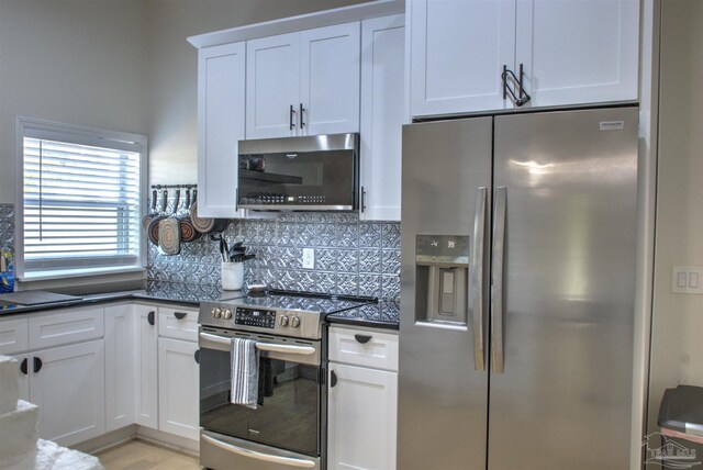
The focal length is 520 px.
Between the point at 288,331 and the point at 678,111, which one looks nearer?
the point at 678,111

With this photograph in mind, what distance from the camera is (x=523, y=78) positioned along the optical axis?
2.11 meters

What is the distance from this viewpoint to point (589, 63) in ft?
6.50

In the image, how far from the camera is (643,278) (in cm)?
191

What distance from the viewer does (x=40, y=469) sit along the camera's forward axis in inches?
43.0

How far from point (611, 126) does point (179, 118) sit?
2982 mm

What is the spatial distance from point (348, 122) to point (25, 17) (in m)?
2.17

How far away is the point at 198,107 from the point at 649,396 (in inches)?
116

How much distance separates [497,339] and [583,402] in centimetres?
37

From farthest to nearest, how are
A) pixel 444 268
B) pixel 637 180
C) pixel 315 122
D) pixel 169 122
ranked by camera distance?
pixel 169 122 → pixel 315 122 → pixel 444 268 → pixel 637 180

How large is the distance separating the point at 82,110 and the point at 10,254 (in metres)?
1.08

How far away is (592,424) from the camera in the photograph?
1905 millimetres

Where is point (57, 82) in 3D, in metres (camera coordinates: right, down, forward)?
(-1.92, -0.99, 3.41)

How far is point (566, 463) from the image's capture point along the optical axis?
6.37ft

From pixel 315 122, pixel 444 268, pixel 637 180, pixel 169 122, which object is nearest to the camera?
pixel 637 180

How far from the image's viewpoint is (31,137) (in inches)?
130

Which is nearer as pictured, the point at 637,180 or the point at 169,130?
the point at 637,180

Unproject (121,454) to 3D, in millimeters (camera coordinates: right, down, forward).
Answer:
(-1408, 1340, 3195)

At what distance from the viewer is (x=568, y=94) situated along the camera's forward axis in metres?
2.02

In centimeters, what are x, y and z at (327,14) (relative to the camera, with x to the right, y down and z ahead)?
(-13, -118, 280)

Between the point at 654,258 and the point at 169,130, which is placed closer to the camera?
the point at 654,258

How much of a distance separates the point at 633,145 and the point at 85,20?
11.4ft

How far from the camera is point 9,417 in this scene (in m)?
1.07
